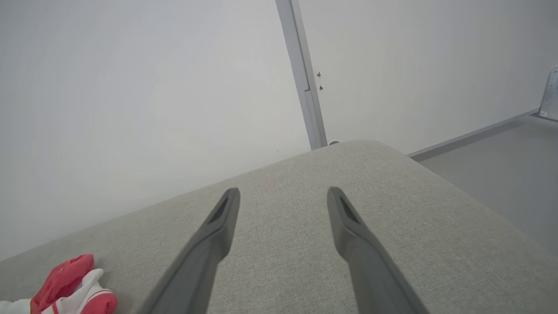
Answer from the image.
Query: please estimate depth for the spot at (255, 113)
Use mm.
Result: 608
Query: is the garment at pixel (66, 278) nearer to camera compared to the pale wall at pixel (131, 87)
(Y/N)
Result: Y
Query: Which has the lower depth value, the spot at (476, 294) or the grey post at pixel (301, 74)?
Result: spot at (476, 294)
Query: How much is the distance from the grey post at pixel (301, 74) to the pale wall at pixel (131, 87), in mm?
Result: 445
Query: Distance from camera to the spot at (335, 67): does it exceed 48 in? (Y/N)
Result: N
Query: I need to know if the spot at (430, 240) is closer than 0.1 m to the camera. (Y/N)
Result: N
